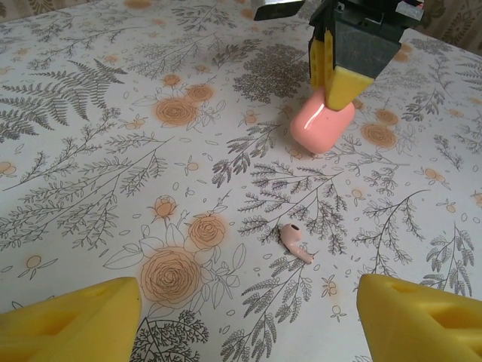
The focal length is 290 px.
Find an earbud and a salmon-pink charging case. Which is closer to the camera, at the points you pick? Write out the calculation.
Earbud: pixel (291, 234), depth ≈ 21.4 cm
Salmon-pink charging case: pixel (317, 127), depth ≈ 26.5 cm
Comparison: 21.4 < 26.5
Closer to the camera: earbud
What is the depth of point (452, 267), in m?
0.229
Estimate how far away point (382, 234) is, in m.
0.240
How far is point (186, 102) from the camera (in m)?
0.314
